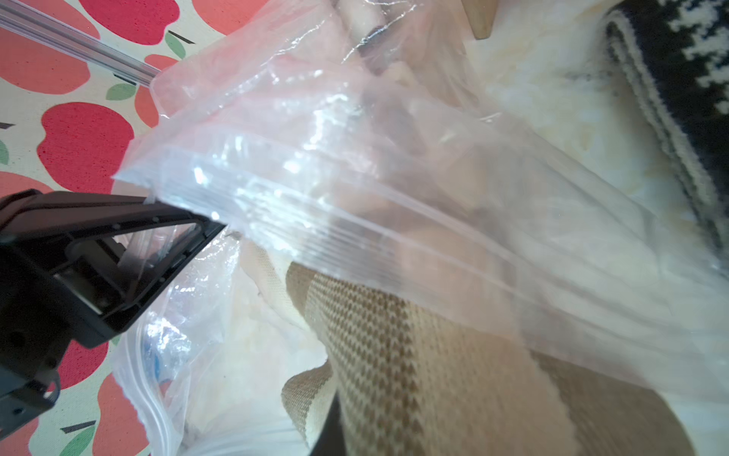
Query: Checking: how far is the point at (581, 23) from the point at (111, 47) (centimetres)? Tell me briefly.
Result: Best guess: 79.8cm.
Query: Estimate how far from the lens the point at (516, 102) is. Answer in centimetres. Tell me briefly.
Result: Roughly 23.3cm.
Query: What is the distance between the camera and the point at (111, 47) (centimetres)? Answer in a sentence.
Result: The point at (111, 47) sits about 53.1cm away.
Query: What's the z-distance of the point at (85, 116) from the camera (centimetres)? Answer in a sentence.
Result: It's about 53.4cm away.
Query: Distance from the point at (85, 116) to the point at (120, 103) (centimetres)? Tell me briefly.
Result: About 7.2cm.
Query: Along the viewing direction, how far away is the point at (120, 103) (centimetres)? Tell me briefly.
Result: Maybe 58.0cm.
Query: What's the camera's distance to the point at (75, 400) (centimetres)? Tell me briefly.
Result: Around 47.7cm.
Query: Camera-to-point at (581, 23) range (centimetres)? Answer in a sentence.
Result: Its depth is about 21.1cm.
